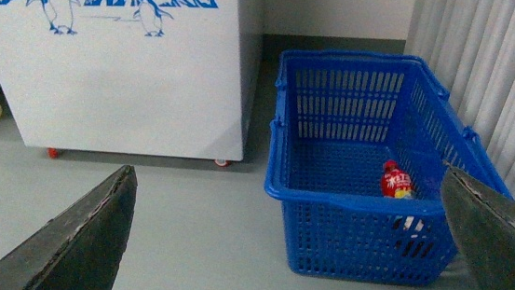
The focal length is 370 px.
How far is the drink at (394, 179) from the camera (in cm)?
74.0
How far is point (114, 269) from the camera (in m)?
0.09
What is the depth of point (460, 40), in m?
0.81
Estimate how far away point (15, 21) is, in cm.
69.0
